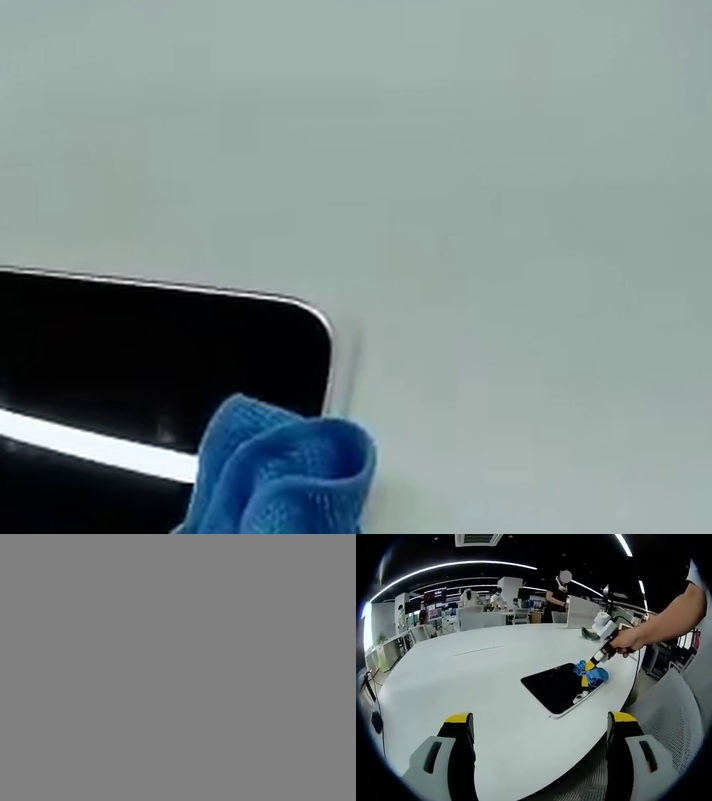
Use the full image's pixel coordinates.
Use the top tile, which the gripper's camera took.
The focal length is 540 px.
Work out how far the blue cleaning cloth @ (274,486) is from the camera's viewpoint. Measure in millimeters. 100 millimeters.
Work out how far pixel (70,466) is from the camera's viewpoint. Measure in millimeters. 130 millimeters.
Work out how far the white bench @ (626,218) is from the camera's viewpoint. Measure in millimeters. 189 millimeters.
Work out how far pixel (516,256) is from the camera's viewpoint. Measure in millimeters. 177 millimeters.
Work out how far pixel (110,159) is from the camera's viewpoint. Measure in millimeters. 205 millimeters.
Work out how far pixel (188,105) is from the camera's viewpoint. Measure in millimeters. 222 millimeters.
